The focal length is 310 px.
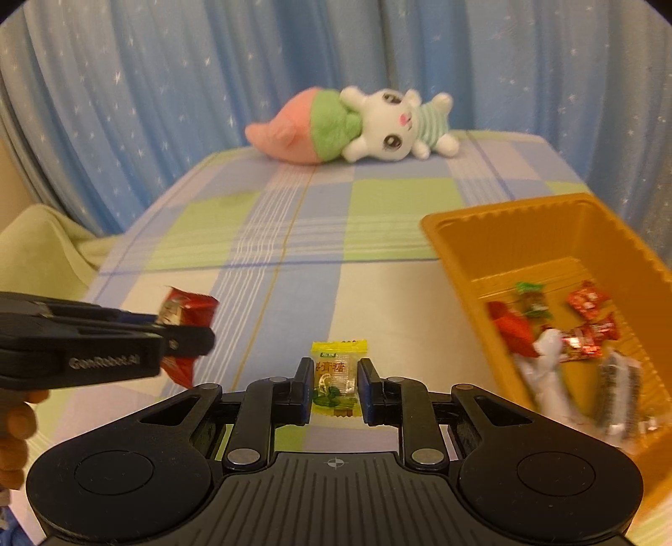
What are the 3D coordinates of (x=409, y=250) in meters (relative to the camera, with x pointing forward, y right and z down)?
(0.322, 0.078, -0.041)

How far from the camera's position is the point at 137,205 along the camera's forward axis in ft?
3.17

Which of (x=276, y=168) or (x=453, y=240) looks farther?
(x=276, y=168)

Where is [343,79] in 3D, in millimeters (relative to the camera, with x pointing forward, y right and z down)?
(542, 19, -434)

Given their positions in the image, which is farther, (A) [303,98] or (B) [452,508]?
(A) [303,98]

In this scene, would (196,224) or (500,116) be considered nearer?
(196,224)

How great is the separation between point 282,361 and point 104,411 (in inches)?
8.04

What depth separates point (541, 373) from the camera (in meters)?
0.18

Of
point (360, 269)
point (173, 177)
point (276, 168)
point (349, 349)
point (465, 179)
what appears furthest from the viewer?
point (173, 177)

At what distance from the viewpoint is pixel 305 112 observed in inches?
16.94

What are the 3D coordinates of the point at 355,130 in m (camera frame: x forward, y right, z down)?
(0.449, 0.033, -0.251)

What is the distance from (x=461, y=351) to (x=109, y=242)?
1219mm

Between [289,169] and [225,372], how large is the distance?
392 mm

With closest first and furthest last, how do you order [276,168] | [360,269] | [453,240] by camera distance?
[453,240] < [360,269] < [276,168]

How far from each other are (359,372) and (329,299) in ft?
0.57

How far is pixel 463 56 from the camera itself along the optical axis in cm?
50.3

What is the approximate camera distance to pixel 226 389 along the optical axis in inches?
9.70

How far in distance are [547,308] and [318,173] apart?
39.3cm

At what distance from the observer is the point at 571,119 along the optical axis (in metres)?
0.54

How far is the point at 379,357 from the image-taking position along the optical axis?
0.801 feet

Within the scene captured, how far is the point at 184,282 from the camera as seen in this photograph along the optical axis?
0.36m

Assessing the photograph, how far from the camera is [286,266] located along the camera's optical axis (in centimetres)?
34.0

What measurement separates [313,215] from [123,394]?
0.31 metres
